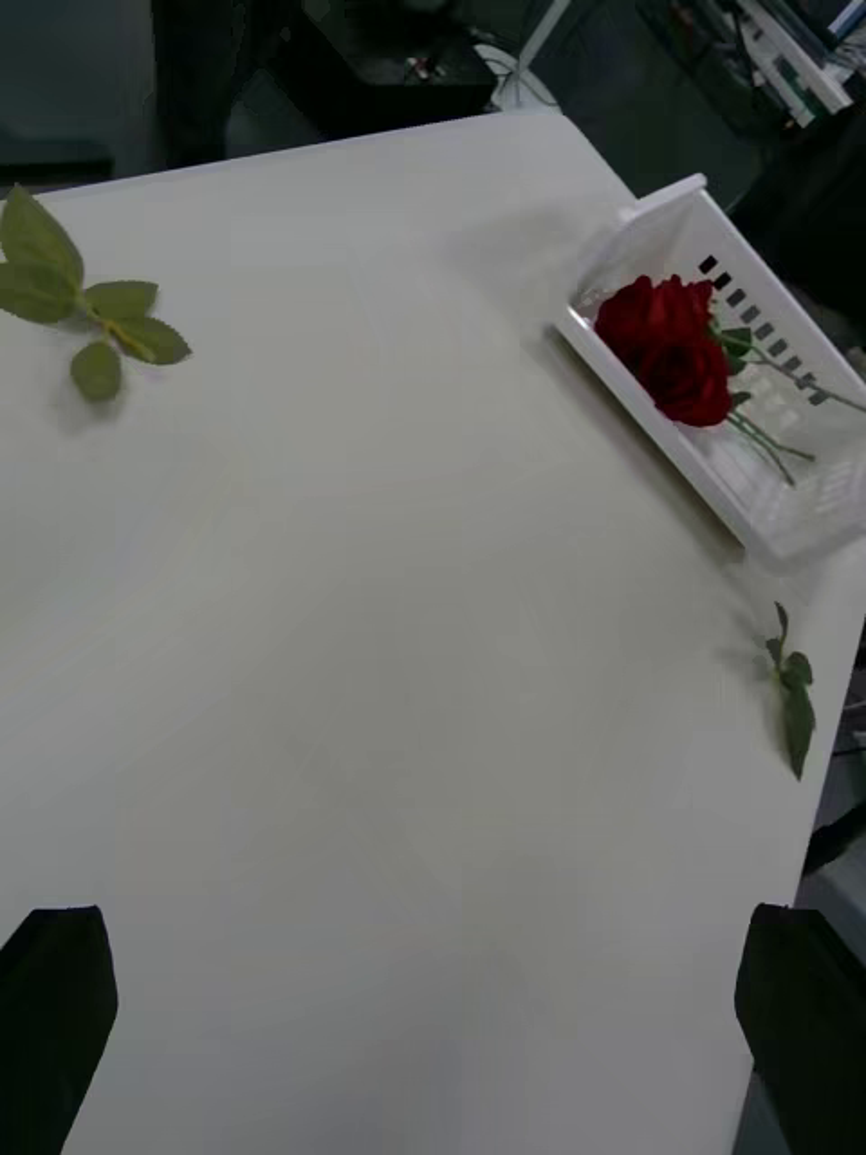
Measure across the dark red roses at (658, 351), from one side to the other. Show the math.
True size: about 10.6 cm
Edges: (612, 351), (722, 351)
Size in pixels = 722 - 612 = 110 px
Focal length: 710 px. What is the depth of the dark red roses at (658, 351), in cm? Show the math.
Distance from the camera = focal length * true size / size in pixels = 710 * 10.6 / 110 = 68.4 cm
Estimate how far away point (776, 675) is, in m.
0.655
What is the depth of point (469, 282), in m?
0.658
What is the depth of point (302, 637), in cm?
41.3
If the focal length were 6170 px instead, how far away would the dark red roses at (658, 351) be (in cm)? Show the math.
Distance from the camera = focal length * true size / size in pixels = 6170 * 10.6 / 110 = 594.6 cm
